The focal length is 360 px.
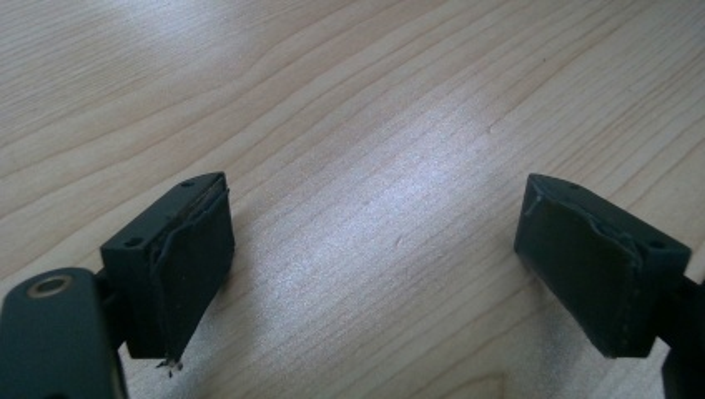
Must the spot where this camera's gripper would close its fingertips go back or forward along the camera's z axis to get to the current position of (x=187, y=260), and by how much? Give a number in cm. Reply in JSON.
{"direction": "back", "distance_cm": 3.6}

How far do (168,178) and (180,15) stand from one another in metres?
0.073

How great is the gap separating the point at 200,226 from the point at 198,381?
0.137 ft

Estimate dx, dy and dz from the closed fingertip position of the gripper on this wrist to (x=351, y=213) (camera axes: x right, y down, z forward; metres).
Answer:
(-0.005, 0.009, 0.001)

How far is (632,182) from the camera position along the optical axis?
0.376ft

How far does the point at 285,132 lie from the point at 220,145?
0.021 meters

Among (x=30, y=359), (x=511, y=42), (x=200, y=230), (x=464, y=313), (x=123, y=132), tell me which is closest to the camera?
(x=30, y=359)

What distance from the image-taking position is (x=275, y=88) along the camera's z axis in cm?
12.7

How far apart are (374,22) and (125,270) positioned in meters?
0.124

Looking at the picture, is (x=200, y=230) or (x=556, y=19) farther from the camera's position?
(x=556, y=19)

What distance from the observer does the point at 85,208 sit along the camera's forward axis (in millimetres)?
107

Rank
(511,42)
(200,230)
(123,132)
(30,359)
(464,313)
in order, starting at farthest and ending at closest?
(511,42) → (123,132) → (464,313) → (200,230) → (30,359)

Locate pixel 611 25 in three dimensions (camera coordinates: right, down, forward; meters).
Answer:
(0.103, -0.070, 0.143)

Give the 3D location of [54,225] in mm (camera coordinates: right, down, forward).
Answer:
(-87, 7, 105)

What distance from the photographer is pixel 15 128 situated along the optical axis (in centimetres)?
11.8

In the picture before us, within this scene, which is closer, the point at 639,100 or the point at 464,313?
the point at 464,313

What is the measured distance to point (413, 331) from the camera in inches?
3.74

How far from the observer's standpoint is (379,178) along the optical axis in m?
0.113

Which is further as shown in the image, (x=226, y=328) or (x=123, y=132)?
(x=123, y=132)

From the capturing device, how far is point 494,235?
0.106 metres

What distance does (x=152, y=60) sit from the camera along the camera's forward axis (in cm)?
13.1

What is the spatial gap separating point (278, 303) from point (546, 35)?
140 millimetres

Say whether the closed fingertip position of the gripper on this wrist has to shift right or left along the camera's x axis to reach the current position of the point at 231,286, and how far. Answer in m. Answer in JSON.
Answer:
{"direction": "left", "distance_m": 0.038}

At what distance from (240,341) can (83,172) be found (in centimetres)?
7.4

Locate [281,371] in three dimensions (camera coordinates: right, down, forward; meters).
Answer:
(-0.018, 0.043, 0.090)

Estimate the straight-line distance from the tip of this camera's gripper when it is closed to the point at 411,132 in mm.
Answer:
27

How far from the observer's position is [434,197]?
0.364 ft
